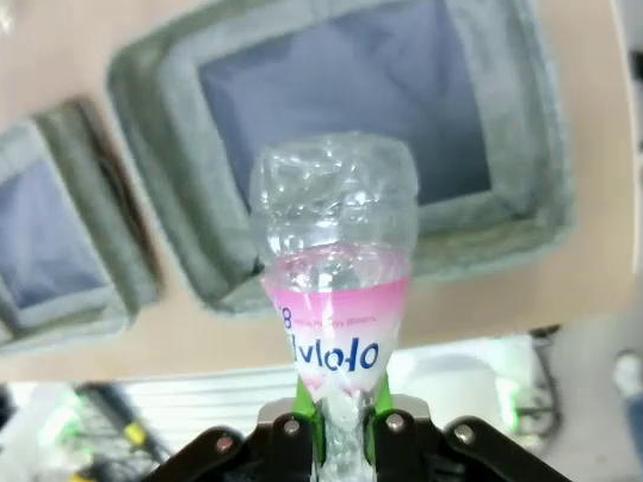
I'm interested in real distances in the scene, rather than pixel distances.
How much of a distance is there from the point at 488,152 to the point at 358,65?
0.394ft

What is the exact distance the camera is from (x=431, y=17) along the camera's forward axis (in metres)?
0.29

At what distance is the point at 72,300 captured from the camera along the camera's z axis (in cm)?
44.9

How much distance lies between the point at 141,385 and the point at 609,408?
163.3 cm

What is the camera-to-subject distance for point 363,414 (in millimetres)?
112

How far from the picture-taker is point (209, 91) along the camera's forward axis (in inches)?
13.16

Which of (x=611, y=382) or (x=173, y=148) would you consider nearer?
(x=173, y=148)

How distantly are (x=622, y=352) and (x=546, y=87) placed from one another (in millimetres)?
1481

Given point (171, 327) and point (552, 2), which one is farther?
point (171, 327)

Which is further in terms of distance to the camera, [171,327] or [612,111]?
[171,327]

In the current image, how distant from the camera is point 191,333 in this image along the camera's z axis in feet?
1.46

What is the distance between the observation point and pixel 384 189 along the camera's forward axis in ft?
0.34

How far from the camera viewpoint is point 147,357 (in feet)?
1.54

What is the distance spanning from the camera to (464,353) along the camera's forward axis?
0.55m

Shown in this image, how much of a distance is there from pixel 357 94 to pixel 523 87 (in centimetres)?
12.6

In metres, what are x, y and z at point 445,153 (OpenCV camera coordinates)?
(0.096, -0.069, 0.327)

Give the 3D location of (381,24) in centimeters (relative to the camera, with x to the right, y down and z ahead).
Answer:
(4.4, -16.2, 29.7)
